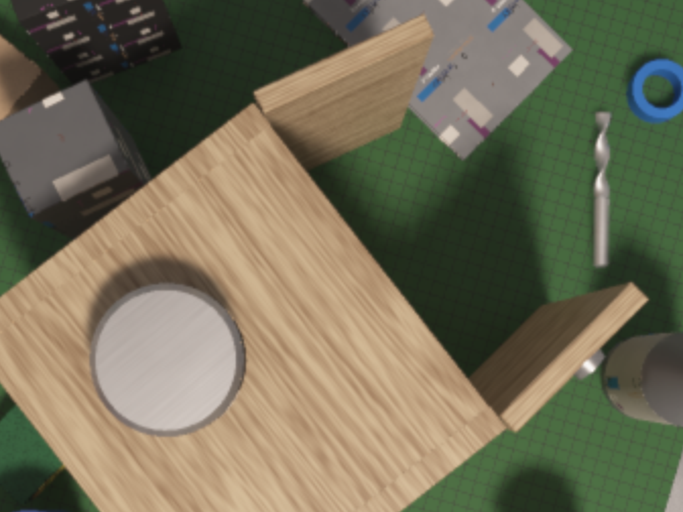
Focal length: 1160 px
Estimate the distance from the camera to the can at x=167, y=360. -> Looks like 0.632 metres.
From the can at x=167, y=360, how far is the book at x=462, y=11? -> Estimated: 0.456 metres.
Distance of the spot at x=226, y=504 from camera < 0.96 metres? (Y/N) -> Y
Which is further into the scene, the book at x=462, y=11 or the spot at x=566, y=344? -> The book at x=462, y=11 is further away.
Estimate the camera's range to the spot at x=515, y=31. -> 0.957 metres.
